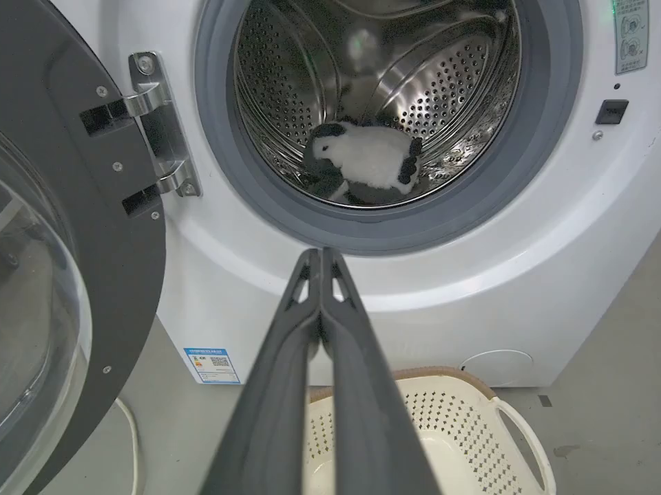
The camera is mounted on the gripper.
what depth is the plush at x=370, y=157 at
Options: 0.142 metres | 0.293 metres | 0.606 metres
0.606 metres
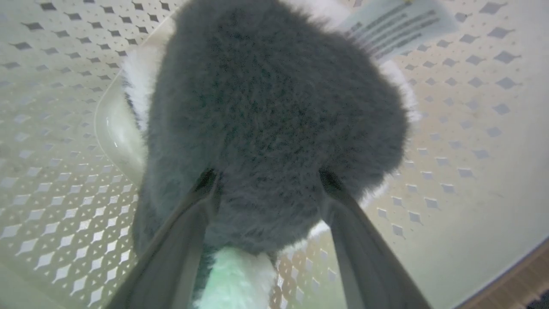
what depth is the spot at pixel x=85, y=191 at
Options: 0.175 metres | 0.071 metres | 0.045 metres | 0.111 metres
0.175 metres
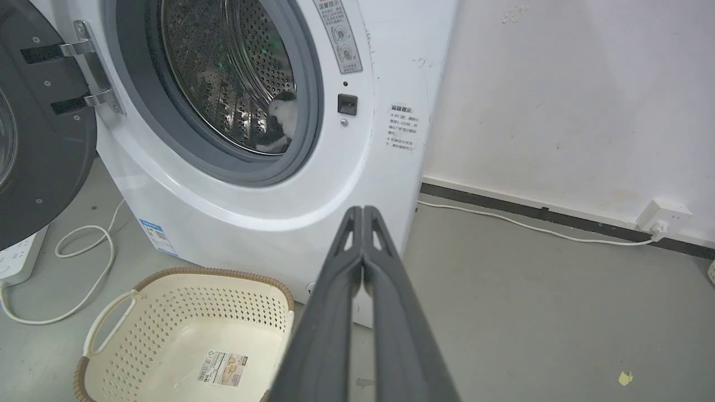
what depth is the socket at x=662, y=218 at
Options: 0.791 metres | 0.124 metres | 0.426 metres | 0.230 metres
0.791 metres
